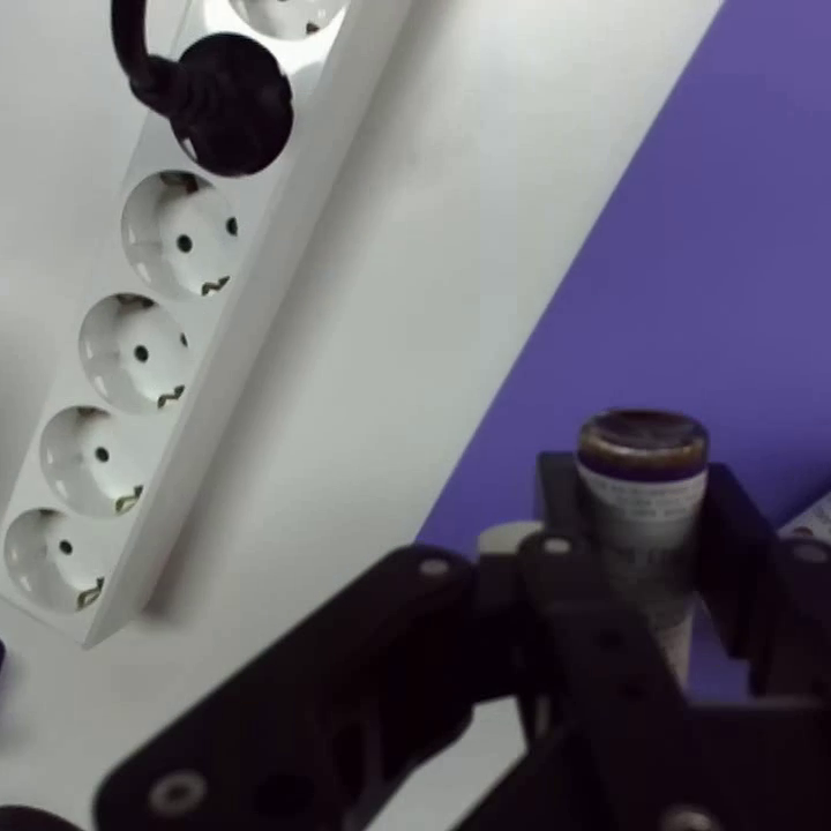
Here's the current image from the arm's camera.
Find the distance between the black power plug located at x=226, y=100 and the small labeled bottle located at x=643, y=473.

160 mm

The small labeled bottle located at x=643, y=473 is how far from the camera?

151 mm

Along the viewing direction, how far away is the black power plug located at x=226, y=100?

232 mm

